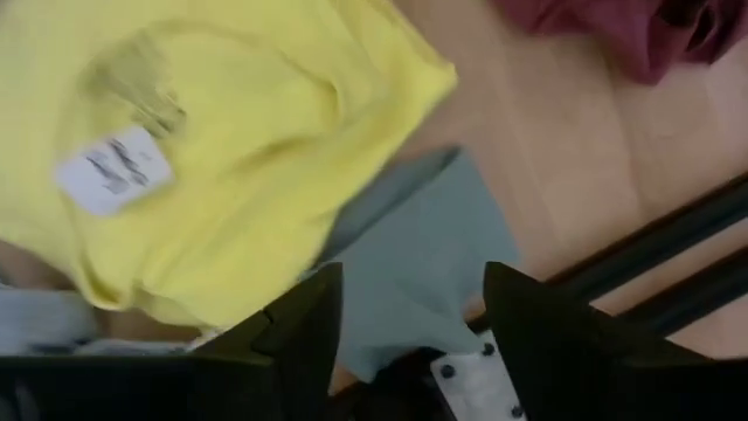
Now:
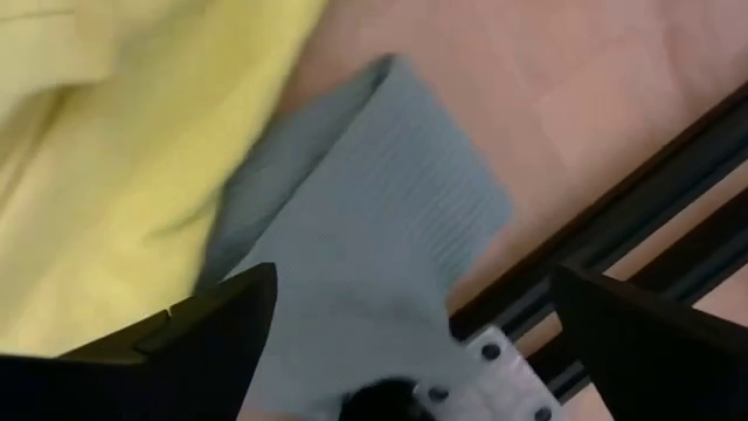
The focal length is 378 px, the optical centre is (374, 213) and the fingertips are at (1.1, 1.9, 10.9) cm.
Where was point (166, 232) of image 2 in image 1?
[313, 221]
